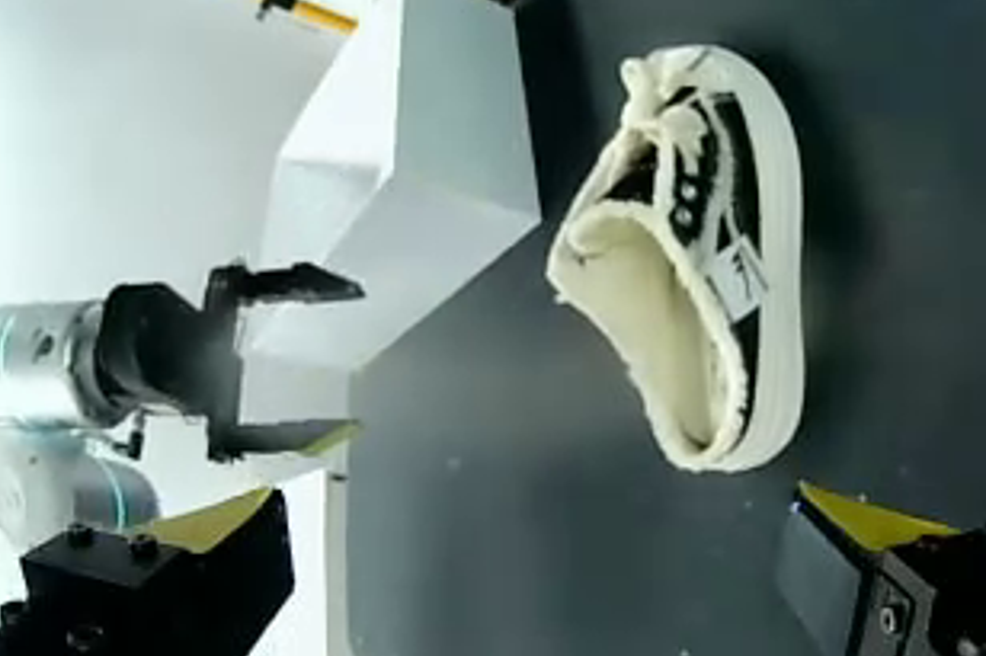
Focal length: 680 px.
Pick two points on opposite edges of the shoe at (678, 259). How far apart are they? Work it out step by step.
Real size: about 14.2 cm
Edges: (548, 262), (801, 257)
Size in pixels = sqrt((801 - 548)^2 + (262 - 257)^2) = 253 px
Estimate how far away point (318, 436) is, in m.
0.387
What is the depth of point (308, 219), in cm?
84.5
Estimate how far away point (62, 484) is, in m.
0.389
